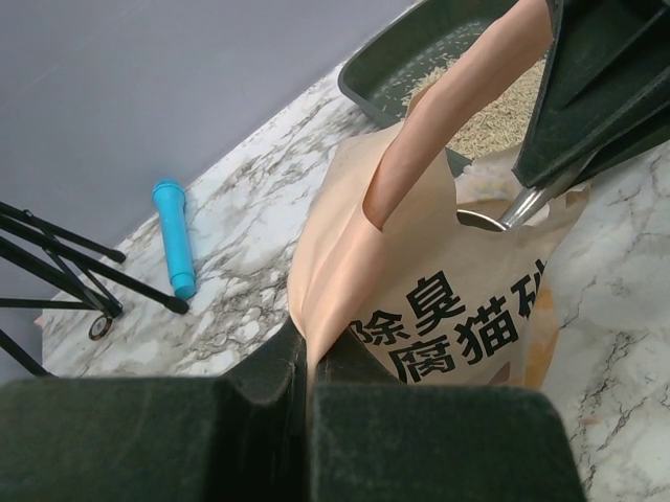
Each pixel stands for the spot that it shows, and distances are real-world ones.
Please determine how far apart point (48, 53) and point (64, 337) are. Reply in plain English.
About 388mm apart.

Quick one: depth of point (284, 61)? Reply in plain English.
Point (284, 61) sits about 668mm away.

Between point (449, 314) and point (64, 337), how much farther out is the latter? Reply in plain English.
Close to 440mm.

Point (48, 53) or point (481, 97), farther from camera? Reply in plain English.
Point (48, 53).

Distance of point (81, 272) relative to point (284, 61)? Reply in plain English.
That's roughly 446mm.

Depth of point (572, 381) from the viewer? Reply in plain English.
Close to 293mm.

depth from camera for point (81, 272)
Reply in plain English.
Looks like 559mm.

